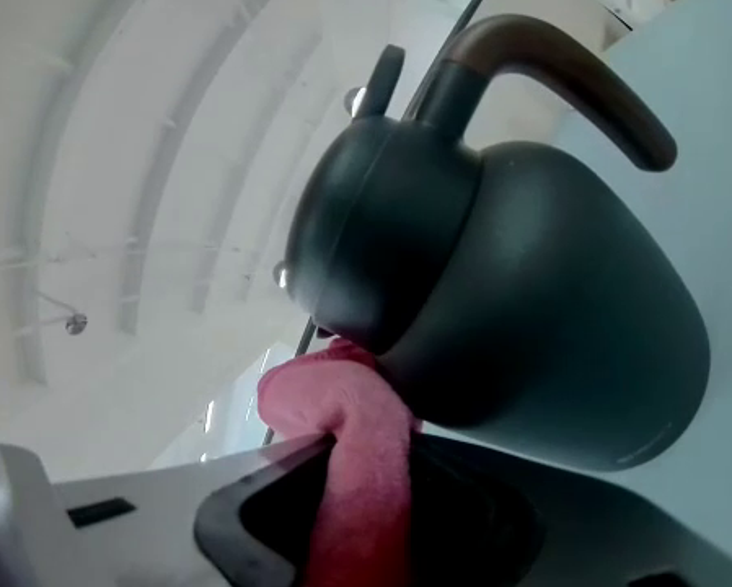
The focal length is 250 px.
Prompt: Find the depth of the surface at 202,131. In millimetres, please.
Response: 2564 mm

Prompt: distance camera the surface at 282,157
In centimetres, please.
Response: 430.2 cm

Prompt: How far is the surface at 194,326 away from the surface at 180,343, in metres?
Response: 0.541 m

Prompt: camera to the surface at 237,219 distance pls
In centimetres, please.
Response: 392.7 cm

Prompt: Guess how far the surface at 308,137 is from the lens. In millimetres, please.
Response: 4704 mm

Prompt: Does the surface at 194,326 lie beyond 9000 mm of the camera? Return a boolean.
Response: false

